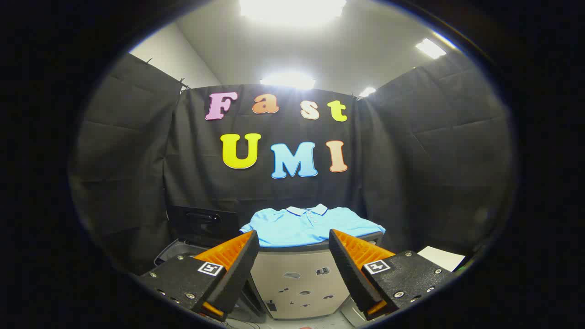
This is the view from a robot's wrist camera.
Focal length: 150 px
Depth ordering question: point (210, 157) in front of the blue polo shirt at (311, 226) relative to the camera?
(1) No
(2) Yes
(1) No

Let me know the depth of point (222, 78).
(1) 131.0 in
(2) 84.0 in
(2) 84.0 in

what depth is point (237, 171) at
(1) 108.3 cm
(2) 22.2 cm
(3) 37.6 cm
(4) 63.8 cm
(1) 108.3 cm

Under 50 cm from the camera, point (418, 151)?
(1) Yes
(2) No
(2) No

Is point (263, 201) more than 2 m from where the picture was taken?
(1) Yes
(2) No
(2) No

